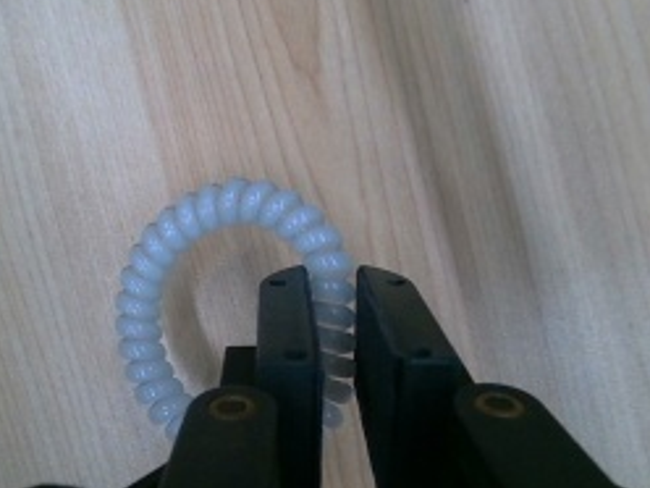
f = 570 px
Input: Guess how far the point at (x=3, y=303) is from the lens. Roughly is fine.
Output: 5 in
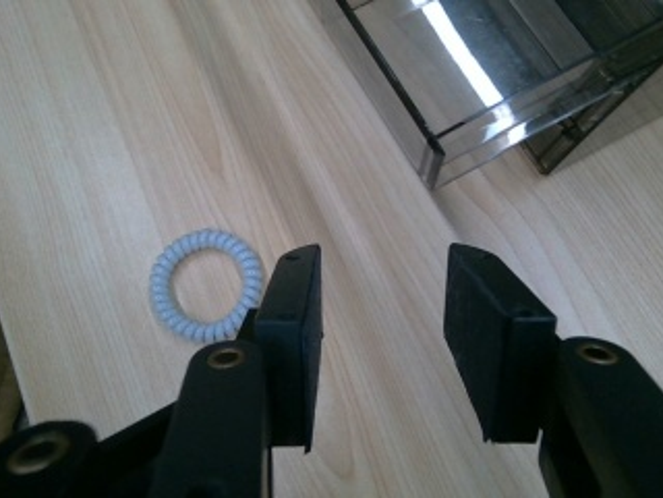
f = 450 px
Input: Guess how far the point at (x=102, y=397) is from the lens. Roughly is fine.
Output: 8 in
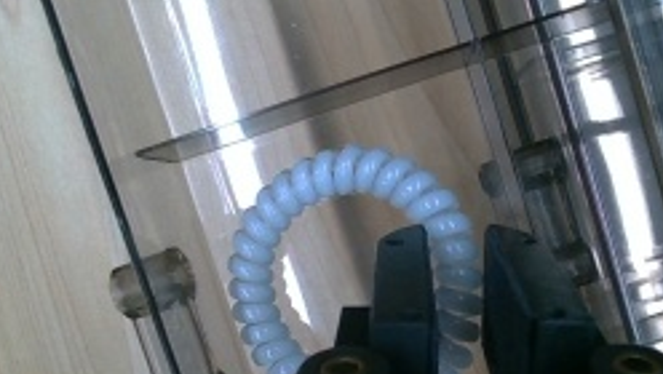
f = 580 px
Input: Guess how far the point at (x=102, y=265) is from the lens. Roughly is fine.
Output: 8 in
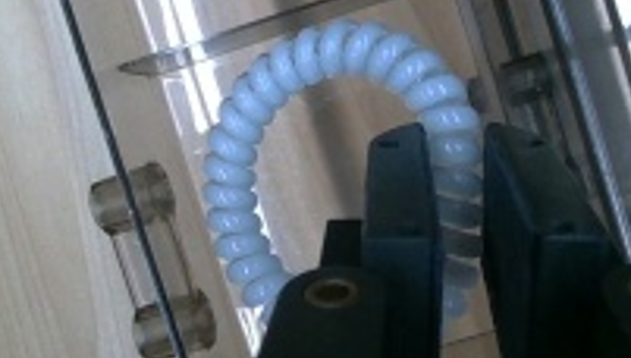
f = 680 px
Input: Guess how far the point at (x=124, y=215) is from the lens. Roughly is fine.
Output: 5 in
